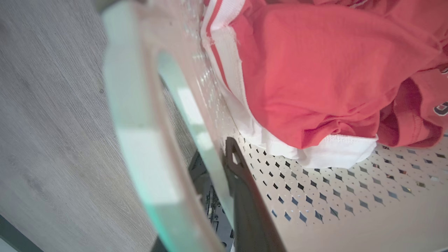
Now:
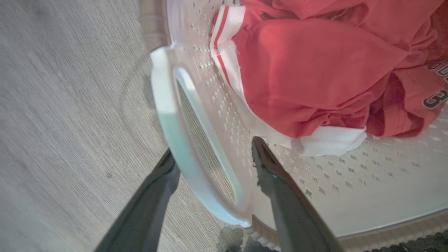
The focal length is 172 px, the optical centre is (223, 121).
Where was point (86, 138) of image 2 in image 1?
[85, 57]
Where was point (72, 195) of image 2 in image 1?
[66, 112]
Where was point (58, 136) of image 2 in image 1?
[62, 55]
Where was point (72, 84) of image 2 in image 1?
[80, 11]
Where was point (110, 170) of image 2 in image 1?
[103, 87]
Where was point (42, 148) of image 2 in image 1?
[46, 67]
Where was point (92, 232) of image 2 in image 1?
[81, 150]
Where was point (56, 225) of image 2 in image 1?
[47, 146]
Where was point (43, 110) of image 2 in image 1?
[52, 32]
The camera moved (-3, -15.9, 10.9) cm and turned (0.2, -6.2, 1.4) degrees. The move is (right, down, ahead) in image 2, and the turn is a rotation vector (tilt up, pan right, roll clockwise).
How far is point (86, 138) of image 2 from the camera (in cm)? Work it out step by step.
Match in image 1: (85, 57)
Lens distortion: small
With the camera's turn undone = (85, 57) rotated by (-0.2, 6.2, -1.4) degrees = (112, 65)
Shift in y = 65 − 138 = -73 px
Pixels from centre = 65 − 121 = -56 px
Depth = (focal length × move down − pixels from centre × move ahead) / shift = (172 × (-15.9) − (-56) × 10.9) / (-73) = (-2734.8 − (-610.4)) / (-73) = -2124.4 / (-73) = 29.1 cm
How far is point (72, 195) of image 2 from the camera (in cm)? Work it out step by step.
Match in image 1: (66, 112)
Lens distortion: too large to triangulate
Estimated depth ≈ 32.8 cm
